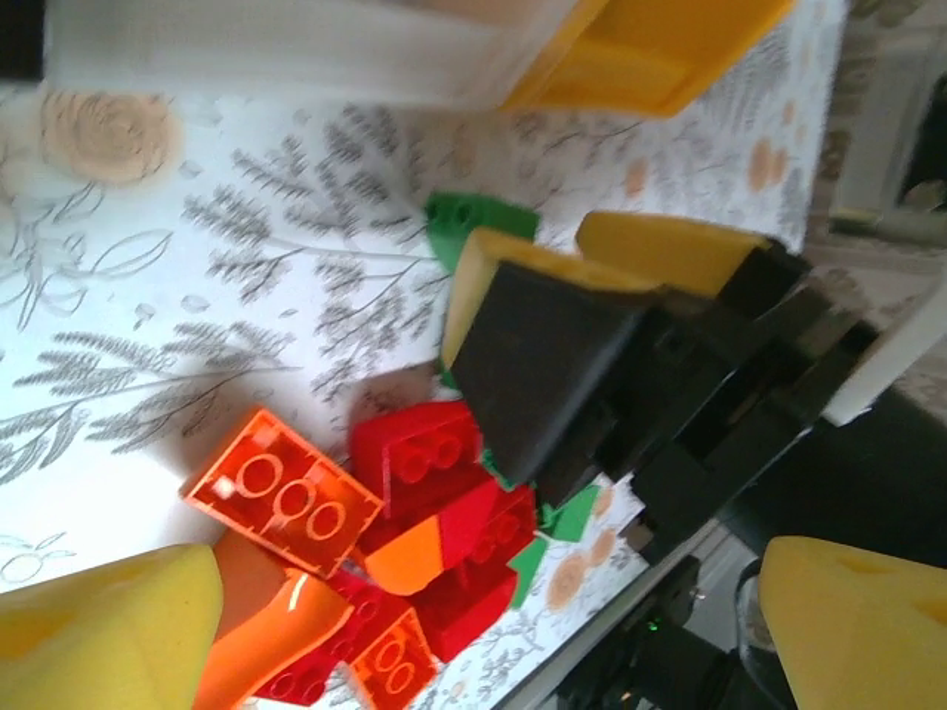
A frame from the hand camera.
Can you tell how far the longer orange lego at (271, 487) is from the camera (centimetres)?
The camera depth at the longer orange lego at (271, 487) is 17.2 centimeters.
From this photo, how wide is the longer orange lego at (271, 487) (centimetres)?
The width across the longer orange lego at (271, 487) works out to 3.1 centimeters.
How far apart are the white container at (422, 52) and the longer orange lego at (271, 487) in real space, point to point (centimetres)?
The distance of the white container at (422, 52) from the longer orange lego at (271, 487) is about 13.1 centimeters.
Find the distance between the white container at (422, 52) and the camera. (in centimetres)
The image puts the white container at (422, 52) at a depth of 15.3 centimeters.
